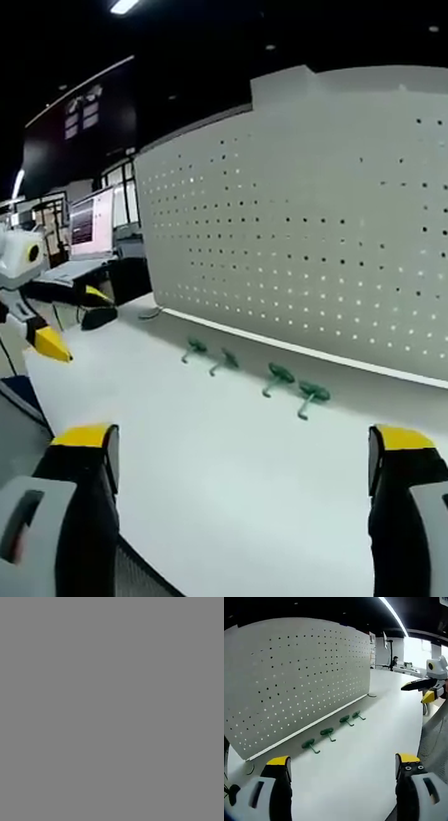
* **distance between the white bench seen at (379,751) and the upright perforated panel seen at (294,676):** 318 mm.
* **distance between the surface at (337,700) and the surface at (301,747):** 238 mm.
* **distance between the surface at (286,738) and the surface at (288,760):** 236 mm.
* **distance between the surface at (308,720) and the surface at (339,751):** 160 mm.
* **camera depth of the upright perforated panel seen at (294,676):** 257 mm.
